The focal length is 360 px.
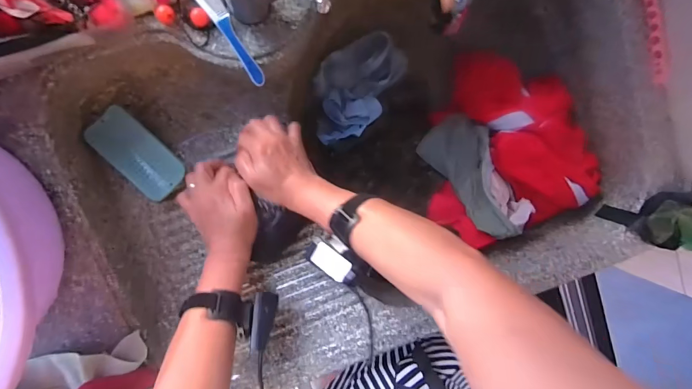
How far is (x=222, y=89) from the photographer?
54.7 cm

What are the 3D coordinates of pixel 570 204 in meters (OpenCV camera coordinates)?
(0.373, 0.016, 0.605)

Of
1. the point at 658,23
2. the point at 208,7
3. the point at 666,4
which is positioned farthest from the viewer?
the point at 666,4

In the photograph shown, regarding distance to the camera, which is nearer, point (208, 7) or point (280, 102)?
point (208, 7)

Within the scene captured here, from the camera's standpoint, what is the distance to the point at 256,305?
1.464 feet

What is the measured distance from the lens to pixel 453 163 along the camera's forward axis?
23.95 inches

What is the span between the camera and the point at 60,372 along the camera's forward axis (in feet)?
1.569

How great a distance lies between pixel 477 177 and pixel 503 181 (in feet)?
0.172

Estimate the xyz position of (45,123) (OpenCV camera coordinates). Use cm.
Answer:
(-36.6, -8.6, 44.4)

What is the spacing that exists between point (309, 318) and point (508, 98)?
0.500m

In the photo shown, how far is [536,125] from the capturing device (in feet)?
2.039

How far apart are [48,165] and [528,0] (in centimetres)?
79.6

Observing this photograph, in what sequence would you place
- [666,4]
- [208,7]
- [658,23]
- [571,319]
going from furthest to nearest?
[571,319] > [666,4] > [658,23] > [208,7]

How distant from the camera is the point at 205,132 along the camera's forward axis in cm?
55.8

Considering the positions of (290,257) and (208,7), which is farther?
(290,257)

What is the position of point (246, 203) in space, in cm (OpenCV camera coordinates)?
(-12.4, 1.2, 45.7)

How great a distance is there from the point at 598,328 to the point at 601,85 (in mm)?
1425

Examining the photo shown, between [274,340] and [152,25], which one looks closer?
[152,25]

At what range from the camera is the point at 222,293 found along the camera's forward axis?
42.5 centimetres

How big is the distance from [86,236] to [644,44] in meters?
0.791

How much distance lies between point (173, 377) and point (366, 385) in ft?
1.324

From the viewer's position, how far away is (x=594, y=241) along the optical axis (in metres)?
0.553

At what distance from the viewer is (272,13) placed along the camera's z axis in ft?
1.467
